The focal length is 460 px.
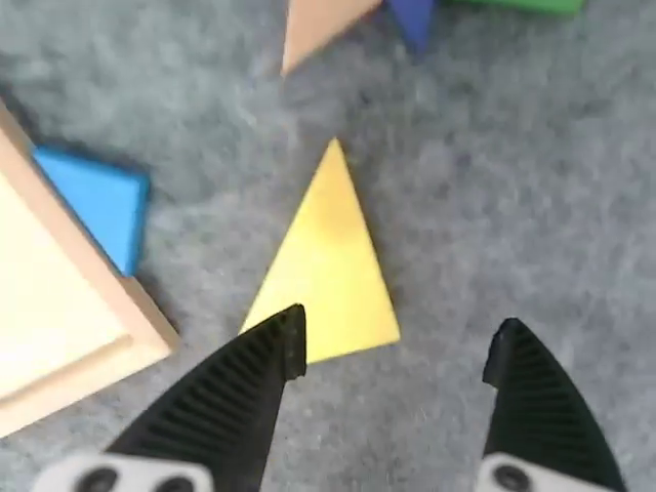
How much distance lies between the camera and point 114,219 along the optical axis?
158 millimetres

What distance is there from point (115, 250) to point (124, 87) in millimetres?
54

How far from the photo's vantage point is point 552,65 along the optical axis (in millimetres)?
137

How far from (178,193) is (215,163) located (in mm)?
18

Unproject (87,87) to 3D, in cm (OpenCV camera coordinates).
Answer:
(-7.6, -4.9, 15.1)

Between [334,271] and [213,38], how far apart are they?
84 millimetres

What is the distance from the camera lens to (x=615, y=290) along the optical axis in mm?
157

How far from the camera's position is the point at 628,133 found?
0.14m

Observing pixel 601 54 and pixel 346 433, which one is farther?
pixel 346 433

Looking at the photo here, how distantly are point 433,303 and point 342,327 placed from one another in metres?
0.03

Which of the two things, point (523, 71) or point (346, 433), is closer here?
point (523, 71)

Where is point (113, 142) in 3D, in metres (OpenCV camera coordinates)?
(-0.070, -0.033, 0.157)

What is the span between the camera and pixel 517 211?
152 mm

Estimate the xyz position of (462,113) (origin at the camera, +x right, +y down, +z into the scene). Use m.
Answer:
(0.043, -0.039, 0.144)

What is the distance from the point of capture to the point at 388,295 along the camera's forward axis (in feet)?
0.54

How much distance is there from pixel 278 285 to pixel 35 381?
109 mm

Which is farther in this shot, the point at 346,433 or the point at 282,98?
the point at 346,433

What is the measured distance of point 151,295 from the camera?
17.5 centimetres

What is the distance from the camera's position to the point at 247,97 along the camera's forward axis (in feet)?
0.49

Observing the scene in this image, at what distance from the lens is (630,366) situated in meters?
0.17
